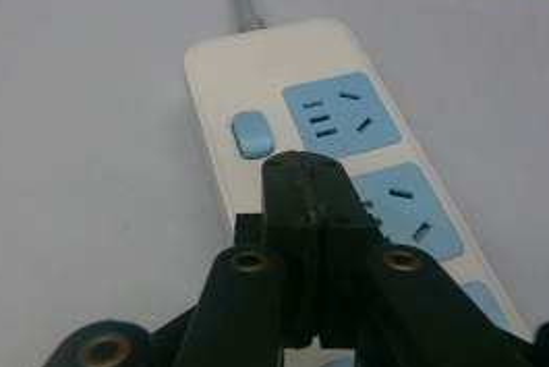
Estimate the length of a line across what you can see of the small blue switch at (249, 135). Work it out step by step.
Actual size ≈ 1.3 cm
Opposite edges: (235, 140), (270, 128)
Size in pixels = √((270 − 235)² + (140 − 128)²) = 37 px
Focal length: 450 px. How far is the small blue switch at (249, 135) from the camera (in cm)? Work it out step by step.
Depth = focal length × actual size ÷ size in pixels = 450 × 1.3 ÷ 37 = 15.8 cm
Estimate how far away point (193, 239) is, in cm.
16.6
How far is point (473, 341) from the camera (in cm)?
5.5
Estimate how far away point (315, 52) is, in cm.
17.8
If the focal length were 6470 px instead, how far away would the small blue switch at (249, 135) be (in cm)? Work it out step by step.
Depth = focal length × actual size ÷ size in pixels = 6470 × 1.3 ÷ 37 = 227.3 cm
